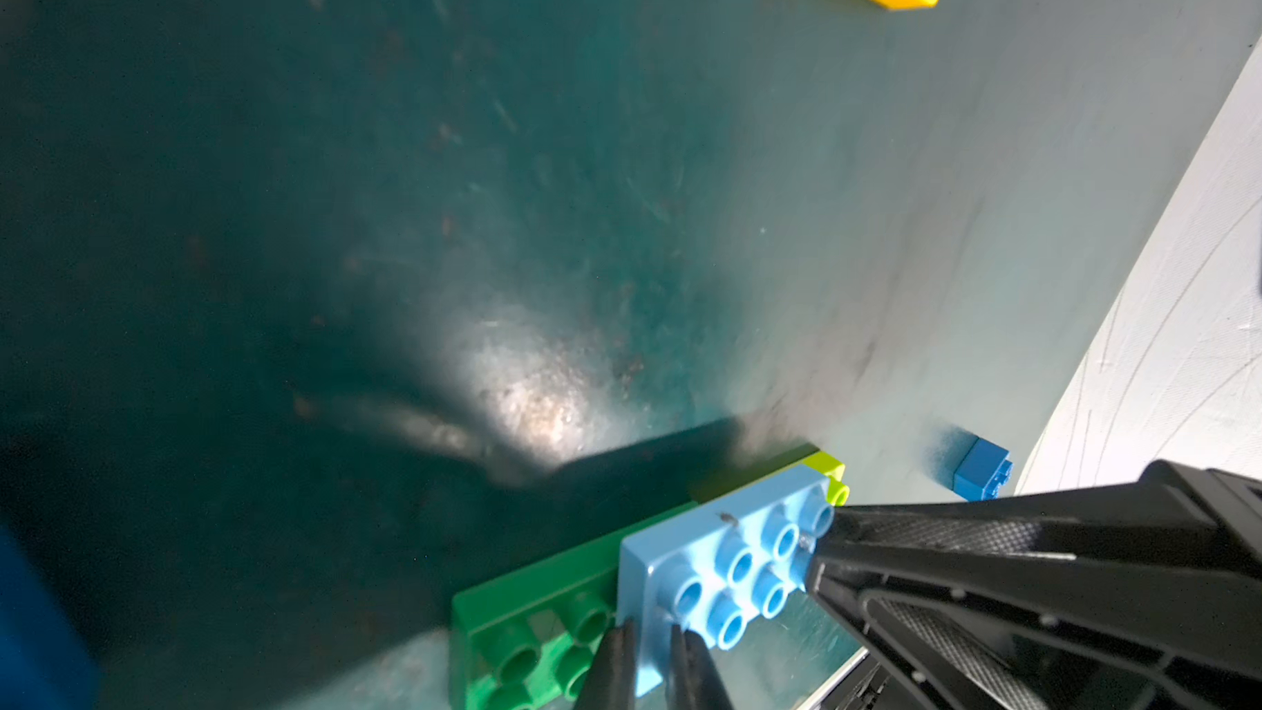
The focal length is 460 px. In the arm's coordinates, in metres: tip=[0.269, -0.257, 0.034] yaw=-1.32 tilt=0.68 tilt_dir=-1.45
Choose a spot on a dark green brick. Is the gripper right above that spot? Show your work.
Dark green brick: pixel (531, 624)
Spot straight below the gripper: (660, 661)
Gap right in the picture ≈ -0.020 m
Gap up in the picture ≈ 0.014 m
Picture right, in the arm's axes = (cos(yaw), sin(yaw)) = (cos(-1.32), sin(-1.32)) = (0.248, -0.969)
Picture up, in the arm's axes = (-sin(yaw), cos(yaw)) = (0.969, 0.248)
Move = gap right * picture right + gap up * picture up = -0.020 * (0.248, -0.969) + 0.014 * (0.969, 0.248) = (0.009, 0.023) m
Target = tip + move = (0.269, -0.257) + (0.009, 0.023) = (0.278, -0.234) m
Length of the move = sqrt(0.009^2 + 0.023^2) = 0.025 m
Lined up (within 0.02 m)? 0.025 >= 0.02, so no
